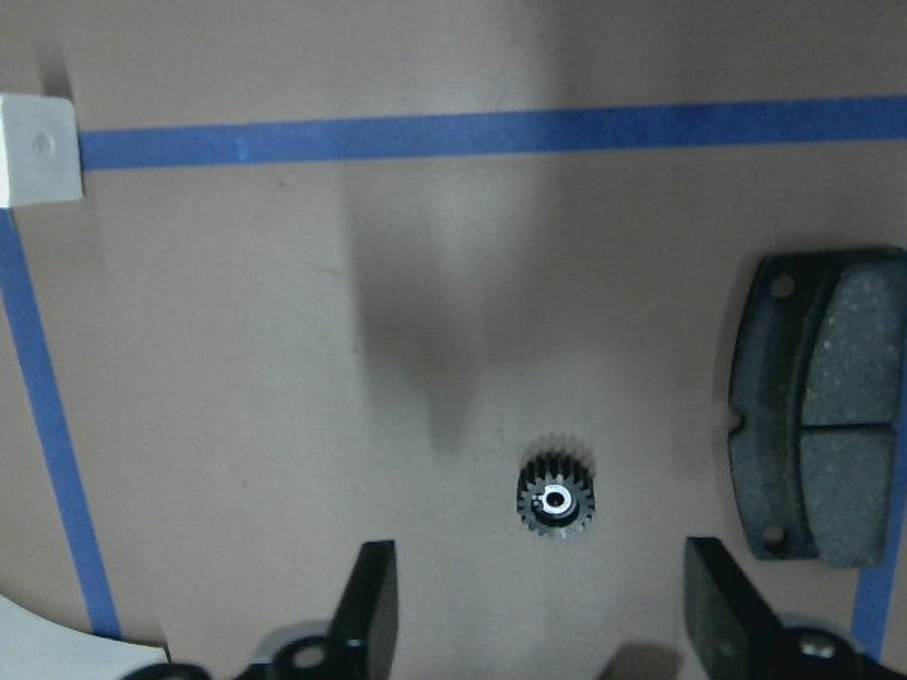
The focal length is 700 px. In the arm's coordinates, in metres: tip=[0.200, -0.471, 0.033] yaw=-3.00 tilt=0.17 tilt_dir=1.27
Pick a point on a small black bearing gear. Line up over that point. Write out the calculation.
Small black bearing gear: pixel (556, 485)
Spot straight below the gripper: (539, 495)
Gap right in the picture ≈ 0.004 m
Gap up in the picture ≈ 0.002 m
Picture right, in the arm's axes = (cos(yaw), sin(yaw)) = (cos(-3.00), sin(-3.00)) = (-0.990, -0.141)
Picture up, in the arm's axes = (-sin(yaw), cos(yaw)) = (0.141, -0.990)
Move = gap right × picture right + gap up × picture up = 0.004 × (-0.990, -0.141) + 0.002 × (0.141, -0.990) = (-0.004, -0.003) m
Target = tip + move = (0.200, -0.471) + (-0.004, -0.003) = (0.196, -0.474) m
Distance to move = √((-0.004)² + (-0.003)²) = 0.005 m
Lined up already (within 0.02 m)? 0.005 < 0.02, so yes
